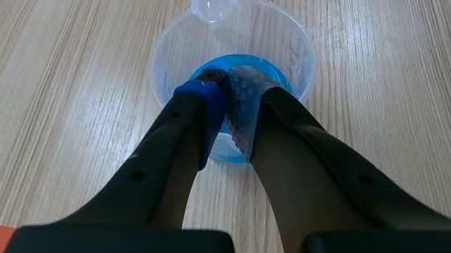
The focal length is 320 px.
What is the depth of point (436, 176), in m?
0.20
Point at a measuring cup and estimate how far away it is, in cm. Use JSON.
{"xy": [223, 24], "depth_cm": 20.1}
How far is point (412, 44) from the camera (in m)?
0.25
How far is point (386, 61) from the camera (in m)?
0.25
